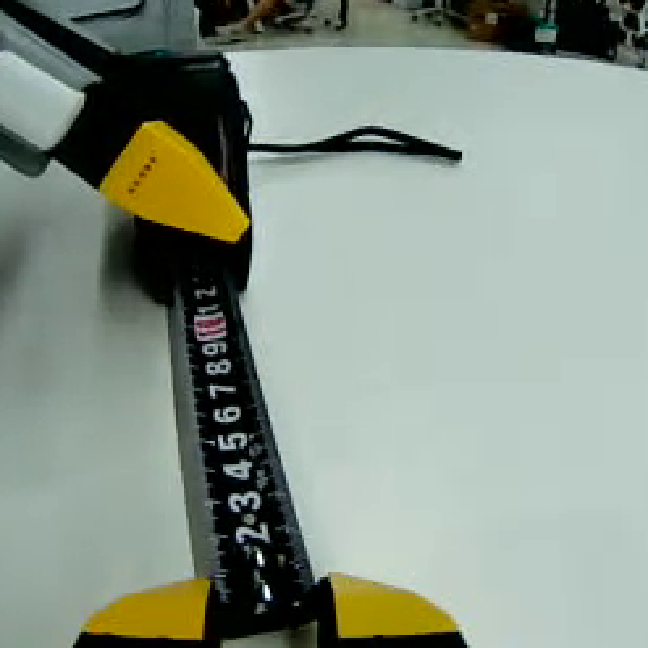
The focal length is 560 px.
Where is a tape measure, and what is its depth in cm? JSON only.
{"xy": [247, 536], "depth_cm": 12.3}
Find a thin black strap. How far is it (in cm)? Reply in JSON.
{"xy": [381, 140], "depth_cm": 33.9}
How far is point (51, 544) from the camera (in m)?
0.13
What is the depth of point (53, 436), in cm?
16.3
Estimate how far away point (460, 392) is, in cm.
17.6
